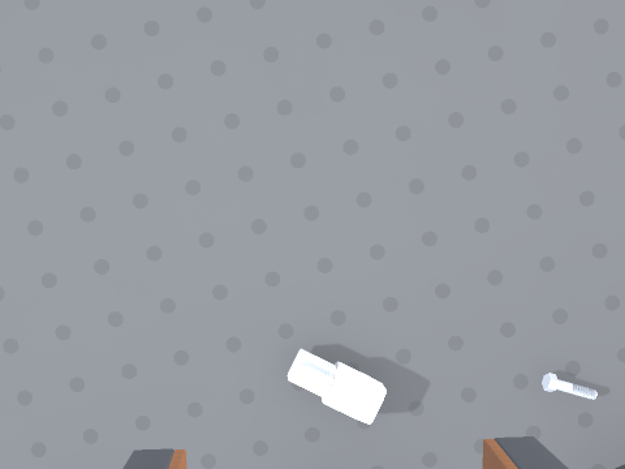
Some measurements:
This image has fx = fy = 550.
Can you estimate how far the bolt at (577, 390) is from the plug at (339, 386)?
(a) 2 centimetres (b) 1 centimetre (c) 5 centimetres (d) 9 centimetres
d
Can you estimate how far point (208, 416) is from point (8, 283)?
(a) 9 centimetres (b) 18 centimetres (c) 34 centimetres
a
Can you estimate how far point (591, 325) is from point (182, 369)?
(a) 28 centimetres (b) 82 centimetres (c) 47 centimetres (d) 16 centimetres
d
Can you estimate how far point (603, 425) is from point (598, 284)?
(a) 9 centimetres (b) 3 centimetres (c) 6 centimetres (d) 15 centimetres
c
